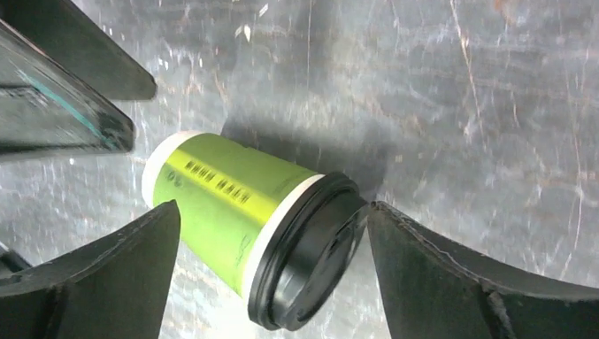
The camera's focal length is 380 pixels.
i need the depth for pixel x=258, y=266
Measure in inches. Approximately 6.5 inches
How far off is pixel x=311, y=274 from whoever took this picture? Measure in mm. Approximately 164 millimeters
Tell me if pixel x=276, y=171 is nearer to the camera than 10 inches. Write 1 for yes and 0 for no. 1
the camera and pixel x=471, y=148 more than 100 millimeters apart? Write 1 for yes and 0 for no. 1
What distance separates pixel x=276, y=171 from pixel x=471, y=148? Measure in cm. Approximately 10.4 centimeters
